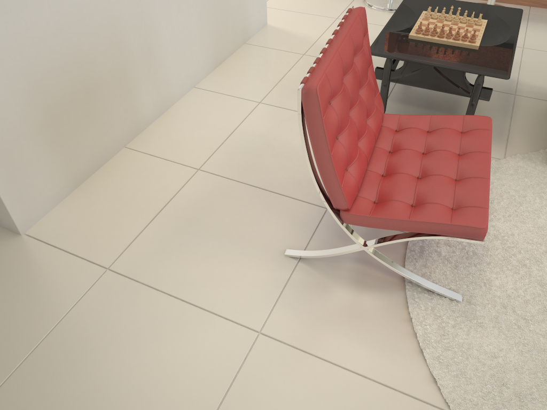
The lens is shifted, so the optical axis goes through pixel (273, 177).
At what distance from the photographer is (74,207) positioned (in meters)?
2.23

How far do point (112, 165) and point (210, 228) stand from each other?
2.37ft

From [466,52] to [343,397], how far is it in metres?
1.79

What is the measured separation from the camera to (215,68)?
10.6 ft

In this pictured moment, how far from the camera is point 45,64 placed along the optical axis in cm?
197

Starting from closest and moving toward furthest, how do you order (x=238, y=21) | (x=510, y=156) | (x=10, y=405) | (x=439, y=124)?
(x=10, y=405), (x=439, y=124), (x=510, y=156), (x=238, y=21)

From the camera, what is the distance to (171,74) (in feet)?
9.17

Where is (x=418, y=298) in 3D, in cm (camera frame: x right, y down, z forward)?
(55, 46, 180)

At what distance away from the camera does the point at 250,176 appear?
2.37m

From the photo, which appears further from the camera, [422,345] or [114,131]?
[114,131]

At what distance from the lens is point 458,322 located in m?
1.71

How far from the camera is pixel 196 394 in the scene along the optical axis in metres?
1.54

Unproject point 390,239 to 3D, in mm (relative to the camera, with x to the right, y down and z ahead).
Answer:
(423, 226, 1714)

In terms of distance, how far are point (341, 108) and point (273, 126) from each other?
1.12 metres

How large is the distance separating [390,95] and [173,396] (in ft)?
6.97

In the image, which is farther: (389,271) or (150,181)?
(150,181)

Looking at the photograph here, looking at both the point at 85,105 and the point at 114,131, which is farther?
the point at 114,131

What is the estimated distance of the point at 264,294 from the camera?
6.01ft

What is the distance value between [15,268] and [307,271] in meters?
1.21

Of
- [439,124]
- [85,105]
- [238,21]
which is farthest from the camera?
[238,21]

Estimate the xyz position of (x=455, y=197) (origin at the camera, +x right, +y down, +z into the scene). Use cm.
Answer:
(64, 7, 167)

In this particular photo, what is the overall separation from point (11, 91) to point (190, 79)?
128 cm

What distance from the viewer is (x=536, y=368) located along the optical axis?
5.17ft
